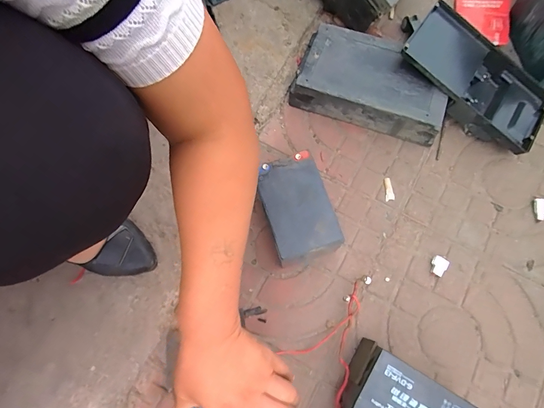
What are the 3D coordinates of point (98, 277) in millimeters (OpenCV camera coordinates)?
(-263, 112, 504)

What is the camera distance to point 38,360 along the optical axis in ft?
1.567

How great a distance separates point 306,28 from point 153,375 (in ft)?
2.253

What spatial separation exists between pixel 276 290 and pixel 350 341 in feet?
0.454

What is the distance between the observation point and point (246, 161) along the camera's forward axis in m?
0.276

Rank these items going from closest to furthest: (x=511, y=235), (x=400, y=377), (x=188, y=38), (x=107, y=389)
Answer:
(x=188, y=38), (x=400, y=377), (x=107, y=389), (x=511, y=235)

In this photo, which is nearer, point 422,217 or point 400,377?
point 400,377

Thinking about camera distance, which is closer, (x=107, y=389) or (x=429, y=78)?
(x=107, y=389)

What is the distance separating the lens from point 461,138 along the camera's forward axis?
23.75 inches

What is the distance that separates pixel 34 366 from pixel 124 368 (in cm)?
12.2

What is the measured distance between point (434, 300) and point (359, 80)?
15.57 inches

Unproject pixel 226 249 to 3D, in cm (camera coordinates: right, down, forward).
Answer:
(-4.0, 4.1, 29.2)

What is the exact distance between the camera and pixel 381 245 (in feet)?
1.795

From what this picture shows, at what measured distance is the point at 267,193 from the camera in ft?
1.560

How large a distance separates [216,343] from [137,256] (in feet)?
0.781

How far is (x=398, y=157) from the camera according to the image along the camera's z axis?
1.962 feet

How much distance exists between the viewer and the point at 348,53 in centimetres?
59.1

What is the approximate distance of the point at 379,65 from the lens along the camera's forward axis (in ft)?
1.900

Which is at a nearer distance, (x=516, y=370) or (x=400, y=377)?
(x=400, y=377)

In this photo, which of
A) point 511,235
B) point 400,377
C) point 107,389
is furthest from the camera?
point 511,235

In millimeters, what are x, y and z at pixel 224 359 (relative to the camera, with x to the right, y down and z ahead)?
(-45, 149, 310)

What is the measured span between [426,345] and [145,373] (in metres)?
0.433

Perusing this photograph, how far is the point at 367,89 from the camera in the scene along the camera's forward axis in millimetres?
569
